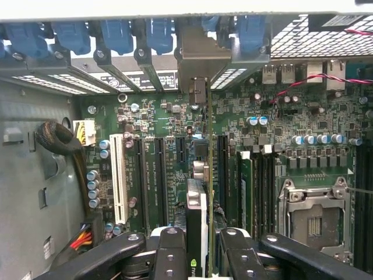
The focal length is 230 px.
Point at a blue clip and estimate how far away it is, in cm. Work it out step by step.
Position in the image: (116, 35)
Edges: (103, 39), (131, 33)
Apparent size = sqrt((131 - 103)^2 + (39 - 33)^2) = 29 px
True size: about 1.2 cm
Distance from the camera = focal length * true size / apparent size = 230 * 1.2 / 29 = 9.5 cm
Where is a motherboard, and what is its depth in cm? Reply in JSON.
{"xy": [273, 116], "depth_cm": 22.8}
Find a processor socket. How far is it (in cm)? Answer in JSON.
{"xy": [315, 219], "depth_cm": 23.6}
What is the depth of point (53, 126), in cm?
16.7
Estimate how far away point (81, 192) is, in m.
0.226
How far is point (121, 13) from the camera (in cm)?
7.5
